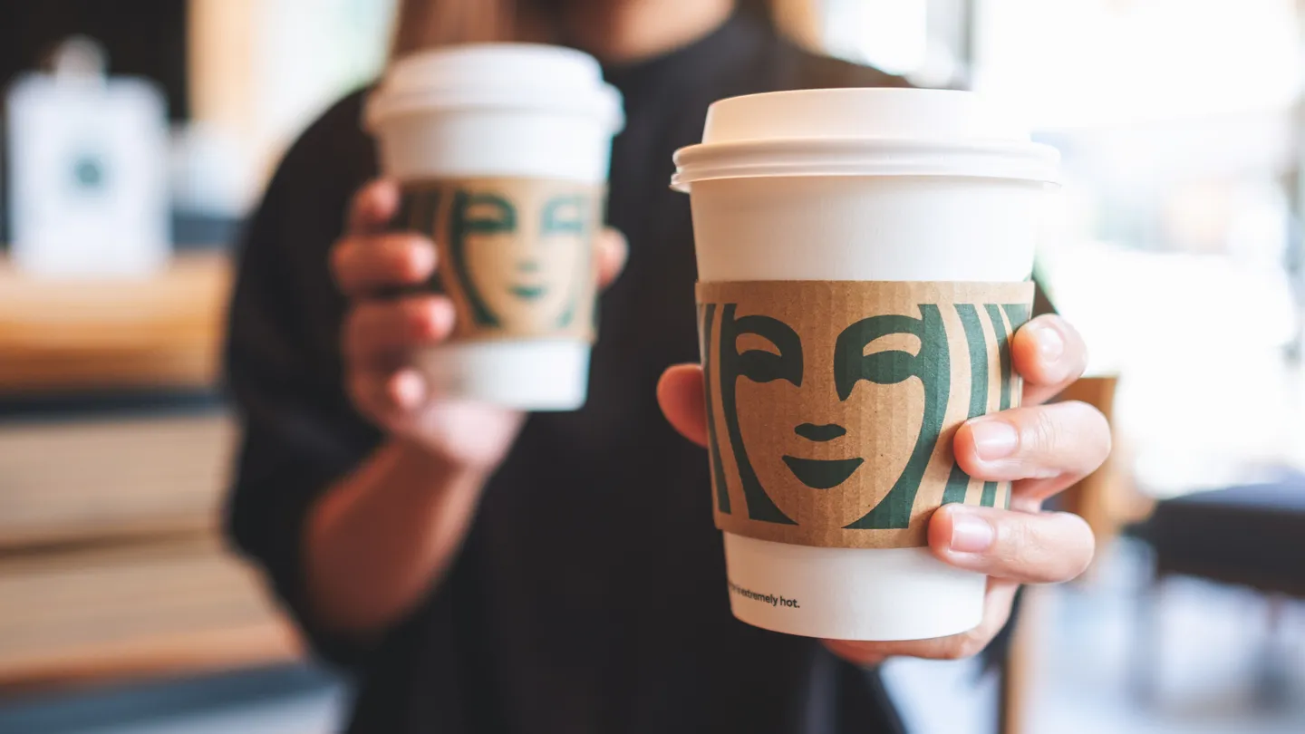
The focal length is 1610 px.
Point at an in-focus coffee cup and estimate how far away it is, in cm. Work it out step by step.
Location: (856, 340)
Edge pixels: (833, 638), (875, 89)
Size in pixels = √((875 - 833)² + (638 - 89)²) = 551 px
Physical size ≈ 12.9 cm
Depth = focal length · physical size / size in pixels = 1610 · 12.9 / 551 = 37.7 cm
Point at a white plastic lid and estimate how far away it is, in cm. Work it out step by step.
Location: (862, 139)
Edge pixels: (676, 151), (1058, 151)
Size in pixels = 1058 - 676 = 382 px
Physical size ≈ 8.8 cm
Depth = focal length · physical size / size in pixels = 1610 · 8.8 / 382 = 37.1 cm
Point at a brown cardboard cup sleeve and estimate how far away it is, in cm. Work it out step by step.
Location: (851, 404)
Edge pixels: (710, 453), (1029, 315)
Size in pixels = √((1029 - 710)² + (453 - 315)²) = 348 px
Physical size ≈ 8.1 cm
Depth = focal length · physical size / size in pixels = 1610 · 8.1 / 348 = 37.5 cm
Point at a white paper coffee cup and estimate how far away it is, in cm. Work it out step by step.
Location: (862, 230)
Edge pixels: (845, 638), (869, 89)
Size in pixels = √((869 - 845)² + (638 - 89)²) = 550 px
Physical size ≈ 12.9 cm
Depth = focal length · physical size / size in pixels = 1610 · 12.9 / 550 = 37.8 cm
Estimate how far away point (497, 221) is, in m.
0.507
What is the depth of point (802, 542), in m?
0.381
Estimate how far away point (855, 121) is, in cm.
37.0
